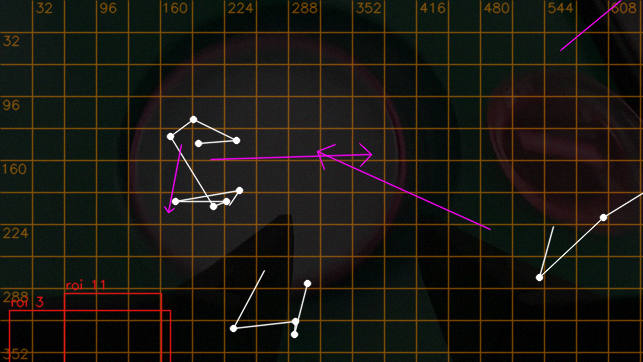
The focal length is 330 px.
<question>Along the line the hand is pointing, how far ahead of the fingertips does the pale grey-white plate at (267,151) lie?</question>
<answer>Around 135 millimetres.</answer>
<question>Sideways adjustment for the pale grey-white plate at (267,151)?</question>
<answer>Left: 50 millimetres.</answer>
